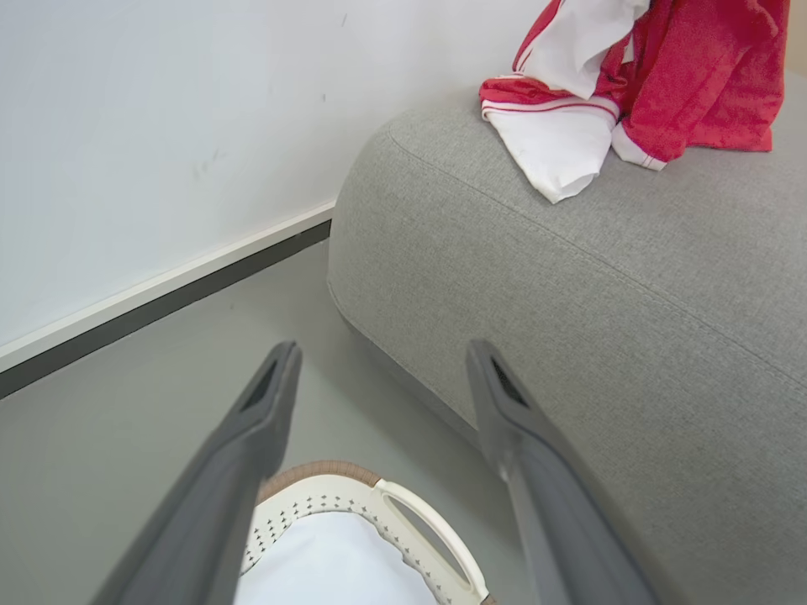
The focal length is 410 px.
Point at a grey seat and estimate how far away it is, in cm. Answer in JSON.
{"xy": [689, 299], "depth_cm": 28.3}
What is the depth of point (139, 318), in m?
0.58
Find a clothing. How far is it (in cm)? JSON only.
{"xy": [689, 74], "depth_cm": 30.4}
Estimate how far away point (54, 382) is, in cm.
51.2
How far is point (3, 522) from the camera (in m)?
0.40
